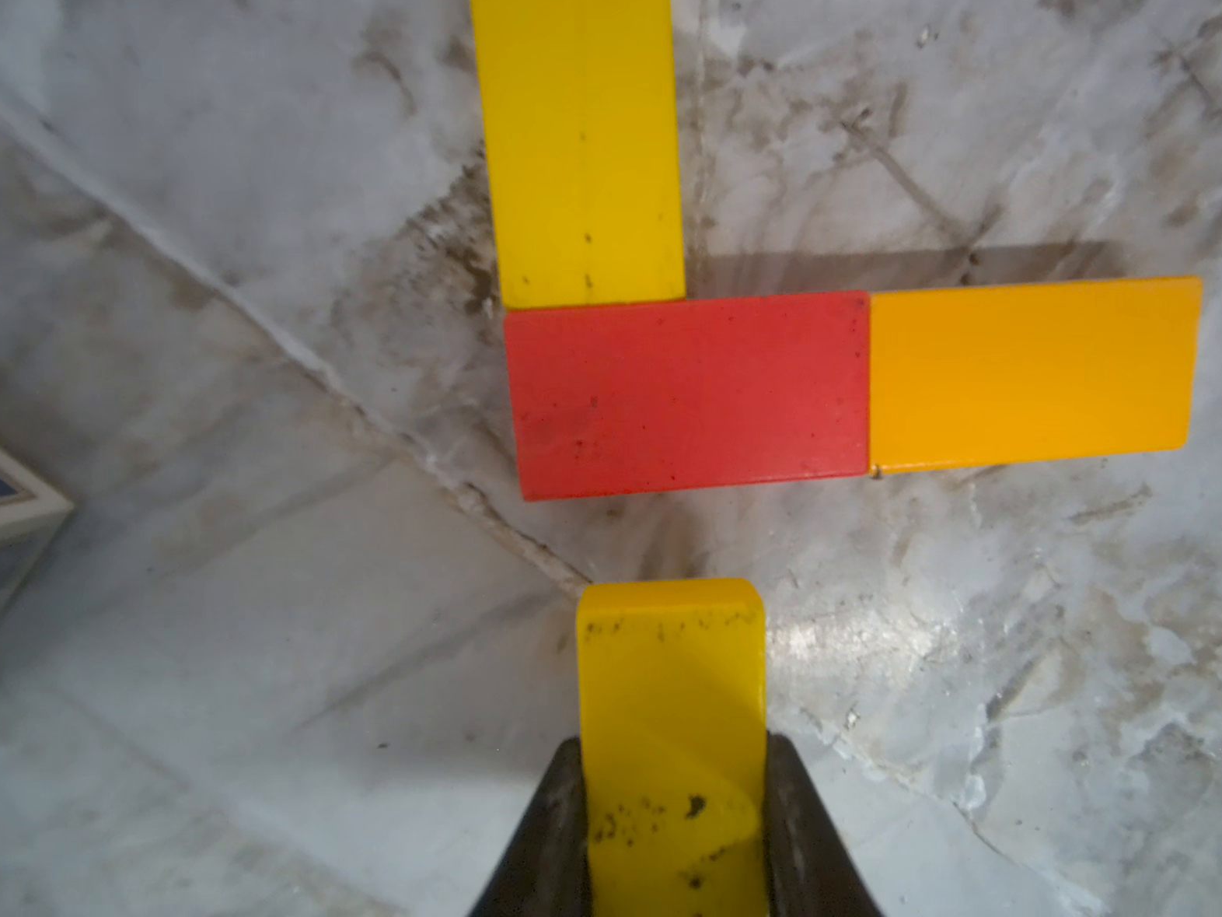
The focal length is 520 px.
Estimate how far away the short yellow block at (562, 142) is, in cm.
7.9
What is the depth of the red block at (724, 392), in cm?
8.7
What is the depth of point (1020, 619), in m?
0.116
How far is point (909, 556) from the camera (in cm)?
11.2
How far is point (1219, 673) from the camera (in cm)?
12.3
